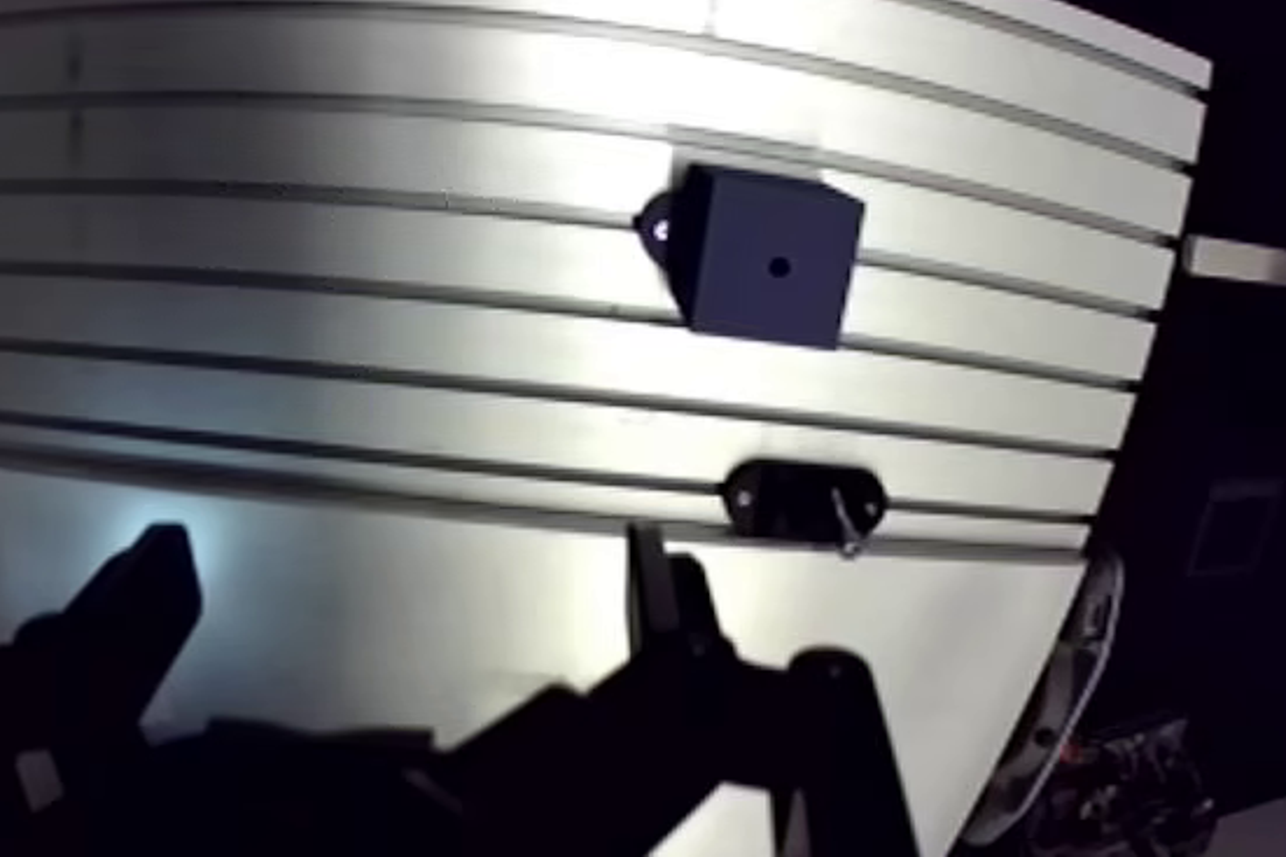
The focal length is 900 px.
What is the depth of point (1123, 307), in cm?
49.1
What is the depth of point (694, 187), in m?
0.418
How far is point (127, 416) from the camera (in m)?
0.500
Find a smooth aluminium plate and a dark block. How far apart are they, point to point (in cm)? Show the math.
Smooth aluminium plate: at (593, 358), depth ≈ 49.5 cm
Dark block: at (762, 230), depth ≈ 39.7 cm
Difference in the image plane ≈ 9.0 cm
Depth difference = 49.5 - 39.7 = 9.8 cm
Distance = √(difference in the image plane² + depth difference²) = √(9.0² + 9.8²) = 13.3 cm
